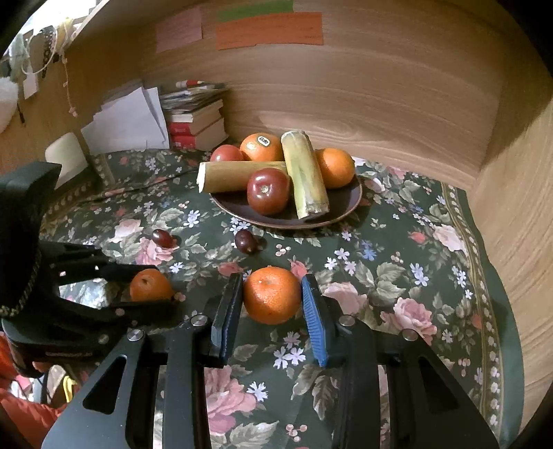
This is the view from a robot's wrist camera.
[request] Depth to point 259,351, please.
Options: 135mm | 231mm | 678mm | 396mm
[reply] 135mm
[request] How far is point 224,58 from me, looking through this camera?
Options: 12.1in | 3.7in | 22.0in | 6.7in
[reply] 12.1in
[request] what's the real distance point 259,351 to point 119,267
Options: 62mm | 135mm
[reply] 135mm
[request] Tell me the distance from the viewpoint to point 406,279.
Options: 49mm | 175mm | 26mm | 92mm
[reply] 175mm
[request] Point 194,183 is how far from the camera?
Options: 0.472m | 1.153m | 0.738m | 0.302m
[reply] 0.302m
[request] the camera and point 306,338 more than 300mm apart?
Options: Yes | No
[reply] No
